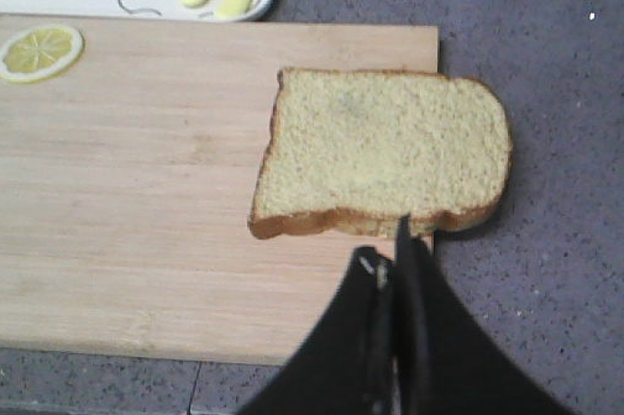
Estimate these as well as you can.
<question>If every pixel's x is replaced by the image width minus x, which side of the bread near (372, 147) does the yellow lemon near (40, 52) land on, left or right?
1) left
2) right</question>
<answer>2</answer>
<question>With x increasing rightward in the image, would sorting the list [the yellow lemon near (40, 52), the bread near (372, 147)] by descending x leave it unchanged?
1) no
2) yes</question>
<answer>1</answer>
<question>Scanning this photo from bottom to top, which do you reach first, the bread near (372, 147) or the yellow lemon near (40, 52)?
1) the yellow lemon
2) the bread</question>
<answer>2</answer>
